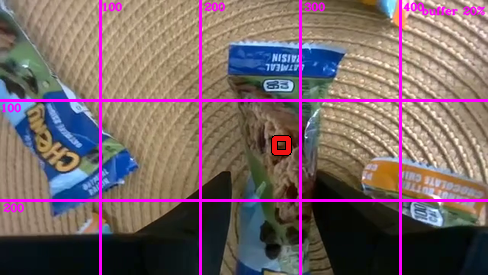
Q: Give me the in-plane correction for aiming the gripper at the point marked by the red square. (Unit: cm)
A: right: 0.2 cm / up: 2.3 cm
